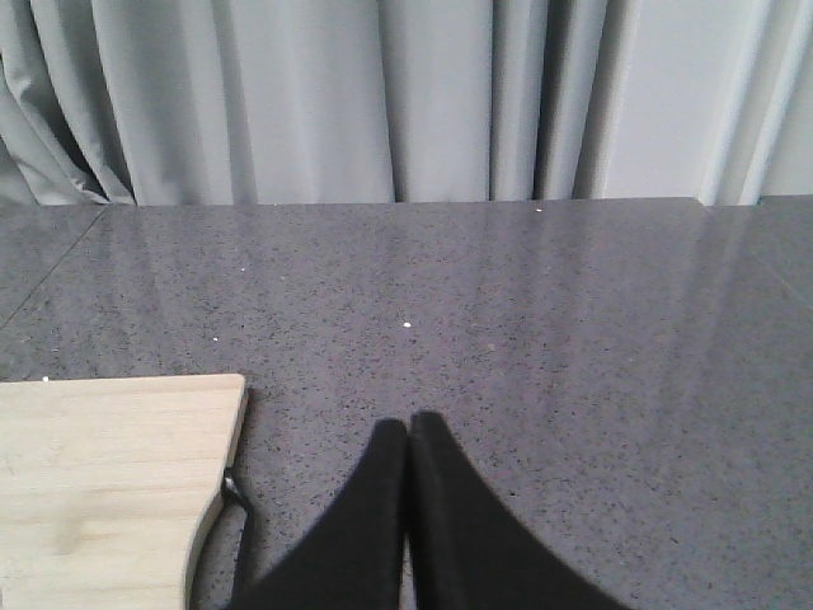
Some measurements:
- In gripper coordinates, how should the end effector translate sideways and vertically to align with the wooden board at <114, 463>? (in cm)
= left: 16.8 / down: 14.8
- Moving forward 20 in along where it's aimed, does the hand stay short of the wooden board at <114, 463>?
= No
